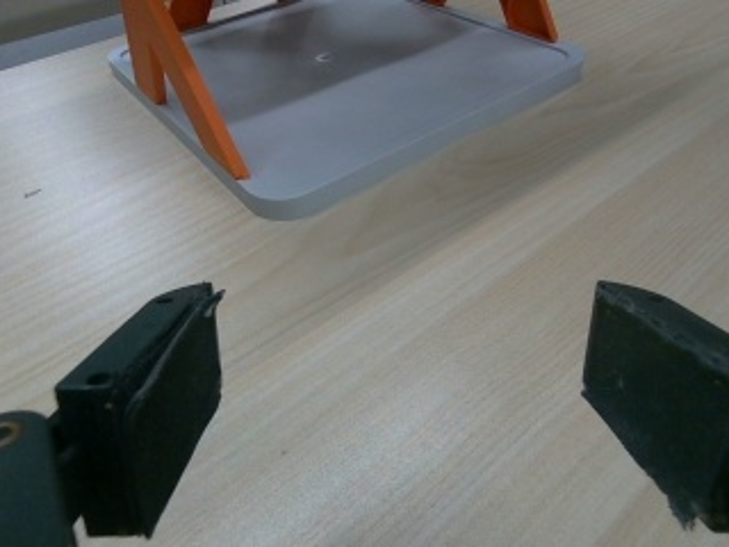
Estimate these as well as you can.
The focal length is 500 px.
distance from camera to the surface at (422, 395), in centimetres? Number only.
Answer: 16.1
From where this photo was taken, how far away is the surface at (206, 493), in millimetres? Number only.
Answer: 141
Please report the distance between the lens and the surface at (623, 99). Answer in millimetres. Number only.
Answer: 294
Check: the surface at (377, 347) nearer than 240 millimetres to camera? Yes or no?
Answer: yes
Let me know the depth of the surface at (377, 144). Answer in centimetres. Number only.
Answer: 25.4
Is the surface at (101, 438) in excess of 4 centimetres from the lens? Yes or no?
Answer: yes
